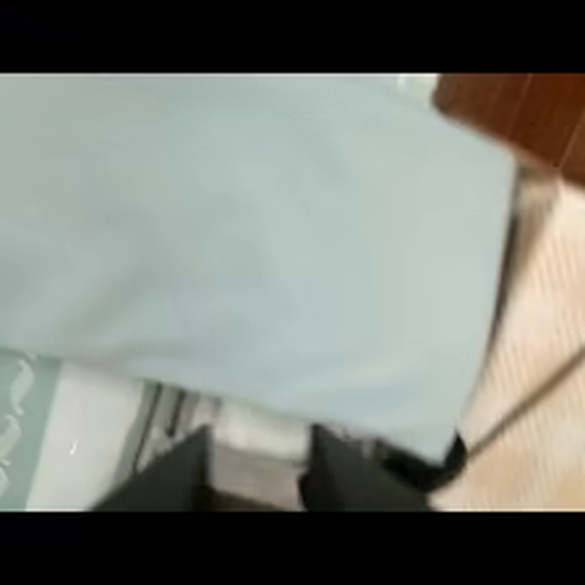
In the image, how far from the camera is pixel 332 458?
0.166 metres

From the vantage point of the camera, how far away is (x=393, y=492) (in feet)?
0.465
